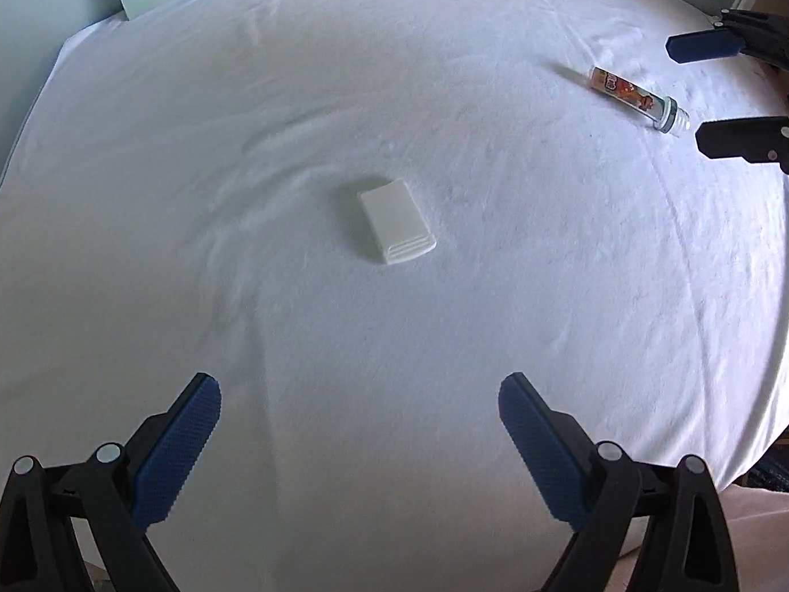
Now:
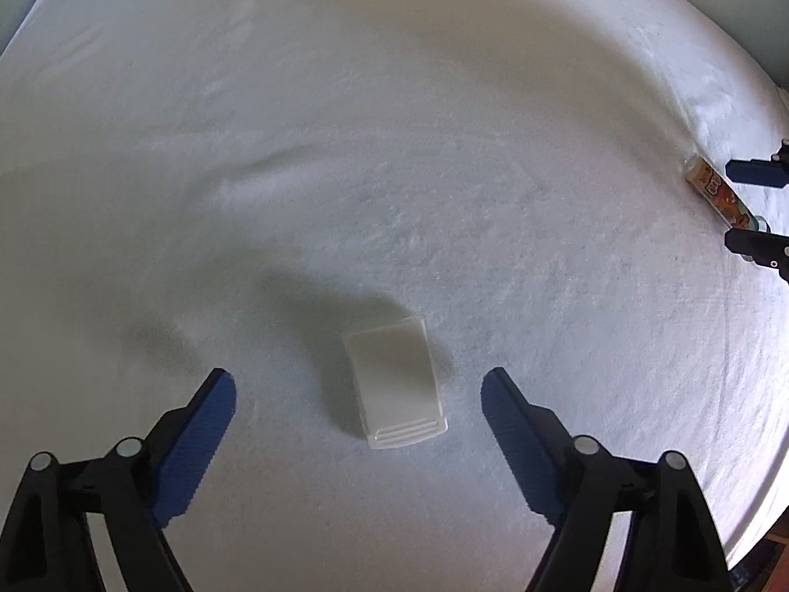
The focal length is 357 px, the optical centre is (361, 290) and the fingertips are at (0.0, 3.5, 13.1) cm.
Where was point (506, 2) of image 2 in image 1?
[435, 4]
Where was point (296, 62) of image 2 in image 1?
[302, 65]
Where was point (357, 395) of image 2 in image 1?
[372, 227]
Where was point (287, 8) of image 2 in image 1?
[287, 34]
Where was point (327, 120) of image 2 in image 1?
[329, 93]
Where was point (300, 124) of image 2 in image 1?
[313, 98]
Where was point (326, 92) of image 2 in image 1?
[326, 78]
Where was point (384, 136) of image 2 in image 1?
[366, 95]
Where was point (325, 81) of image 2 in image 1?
[324, 72]
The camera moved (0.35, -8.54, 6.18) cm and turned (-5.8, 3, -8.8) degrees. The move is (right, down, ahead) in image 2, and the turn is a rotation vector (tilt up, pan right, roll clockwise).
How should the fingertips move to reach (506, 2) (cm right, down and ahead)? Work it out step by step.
In image 1: (435, 4)
Lens distortion: too large to triangulate
Estimated depth ≈ 15.0 cm
Right of the camera ≈ 8.8 cm
Down from the camera ≈ -17.5 cm
Offset = (right, down, depth) − fingertips = (8.8, -17.5, 15.0) − (0.0, 3.5, 13.1) = (8.8, -21.0, 1.9) cm
Between the fingers? no
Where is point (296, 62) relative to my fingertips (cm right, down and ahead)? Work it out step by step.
In image 1: (302, 65)
Lens distortion: too large to triangulate
Estimated depth ≈ 14.2 cm
Right of the camera ≈ -3.1 cm
Down from the camera ≈ -10.8 cm
Offset = (right, down, depth) − fingertips = (-3.1, -10.8, 14.2) − (0.0, 3.5, 13.1) = (-3.1, -14.3, 1.1) cm
Between the fingers? no
